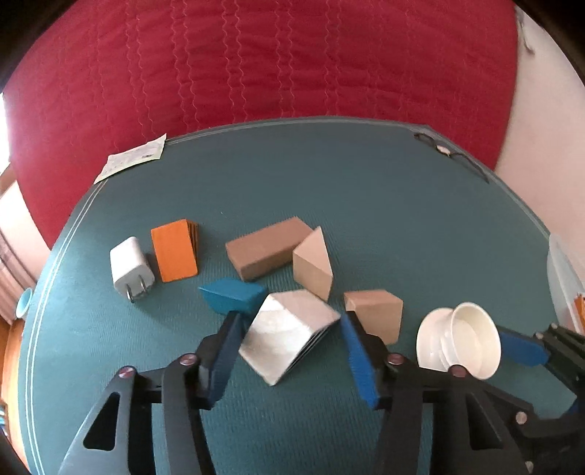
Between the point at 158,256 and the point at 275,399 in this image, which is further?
the point at 158,256

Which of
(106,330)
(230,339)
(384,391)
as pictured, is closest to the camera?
(384,391)

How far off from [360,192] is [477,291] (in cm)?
15.0

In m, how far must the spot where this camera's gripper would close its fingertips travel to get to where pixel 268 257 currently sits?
0.042

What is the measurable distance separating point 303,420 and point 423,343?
0.253 ft

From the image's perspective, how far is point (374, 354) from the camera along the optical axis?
7.9 centimetres

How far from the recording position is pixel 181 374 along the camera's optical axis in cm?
6.4

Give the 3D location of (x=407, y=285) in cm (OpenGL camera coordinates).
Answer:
(8.2, -2.0, -14.8)

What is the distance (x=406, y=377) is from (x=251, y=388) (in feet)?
0.263

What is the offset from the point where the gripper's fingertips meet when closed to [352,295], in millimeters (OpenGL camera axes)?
(35, 12, -2)

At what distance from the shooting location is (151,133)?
34.5 cm

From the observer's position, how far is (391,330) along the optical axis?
4.66 inches

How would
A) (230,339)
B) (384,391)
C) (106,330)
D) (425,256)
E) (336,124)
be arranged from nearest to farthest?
(384,391)
(230,339)
(106,330)
(425,256)
(336,124)

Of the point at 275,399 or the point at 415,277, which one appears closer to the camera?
the point at 275,399

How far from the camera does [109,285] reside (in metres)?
0.143

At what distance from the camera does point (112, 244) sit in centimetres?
17.3

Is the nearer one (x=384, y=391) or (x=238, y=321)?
(x=384, y=391)

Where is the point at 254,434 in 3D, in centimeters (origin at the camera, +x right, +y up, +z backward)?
(-2.0, -9.1, -8.8)

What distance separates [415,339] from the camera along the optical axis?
0.399ft

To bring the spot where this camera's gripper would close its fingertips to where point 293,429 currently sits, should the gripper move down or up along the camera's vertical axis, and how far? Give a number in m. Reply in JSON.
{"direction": "down", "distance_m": 0.053}

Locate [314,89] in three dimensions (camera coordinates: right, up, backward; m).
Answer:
(0.041, 0.346, -0.370)

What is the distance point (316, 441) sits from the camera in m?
0.086

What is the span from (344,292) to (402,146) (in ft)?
1.023

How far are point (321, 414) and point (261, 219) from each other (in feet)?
0.506

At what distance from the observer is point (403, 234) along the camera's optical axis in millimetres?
182

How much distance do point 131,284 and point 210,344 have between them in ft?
0.310

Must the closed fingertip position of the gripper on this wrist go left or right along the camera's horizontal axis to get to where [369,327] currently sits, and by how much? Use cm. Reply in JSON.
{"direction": "right", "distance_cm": 4.3}
